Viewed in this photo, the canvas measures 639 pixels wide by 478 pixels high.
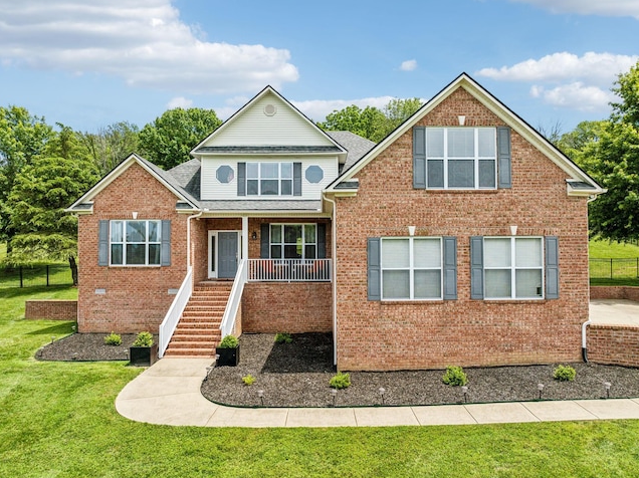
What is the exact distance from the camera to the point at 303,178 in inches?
733

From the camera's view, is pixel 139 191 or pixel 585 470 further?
pixel 139 191

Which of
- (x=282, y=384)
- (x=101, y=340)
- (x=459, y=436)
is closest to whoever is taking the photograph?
(x=459, y=436)

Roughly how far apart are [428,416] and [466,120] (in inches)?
312

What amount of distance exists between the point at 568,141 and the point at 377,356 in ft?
198

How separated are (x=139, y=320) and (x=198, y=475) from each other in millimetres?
10856

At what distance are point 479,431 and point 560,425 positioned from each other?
5.53 ft

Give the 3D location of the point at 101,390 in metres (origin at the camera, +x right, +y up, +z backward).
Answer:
(-5.37, -3.73, -10.08)

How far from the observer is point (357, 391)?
9939mm

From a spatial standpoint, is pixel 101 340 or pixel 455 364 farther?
pixel 101 340

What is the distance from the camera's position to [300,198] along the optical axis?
18551 millimetres

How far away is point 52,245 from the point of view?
24.4m

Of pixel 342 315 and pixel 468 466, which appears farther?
pixel 342 315

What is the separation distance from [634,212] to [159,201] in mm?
24388

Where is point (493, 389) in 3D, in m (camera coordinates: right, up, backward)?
(4.25, -3.66, -9.93)

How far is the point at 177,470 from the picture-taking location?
6.52 metres

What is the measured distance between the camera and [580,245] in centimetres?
1155

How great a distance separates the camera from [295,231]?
18.5 m

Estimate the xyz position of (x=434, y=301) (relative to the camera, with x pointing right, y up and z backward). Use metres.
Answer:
(3.21, -1.75, -11.38)

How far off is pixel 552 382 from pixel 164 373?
10.3m

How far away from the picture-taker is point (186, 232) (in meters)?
16.0

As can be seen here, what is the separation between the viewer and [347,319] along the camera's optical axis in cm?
1132

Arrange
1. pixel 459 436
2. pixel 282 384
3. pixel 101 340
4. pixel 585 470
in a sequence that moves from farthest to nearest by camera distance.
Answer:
pixel 101 340 → pixel 282 384 → pixel 459 436 → pixel 585 470
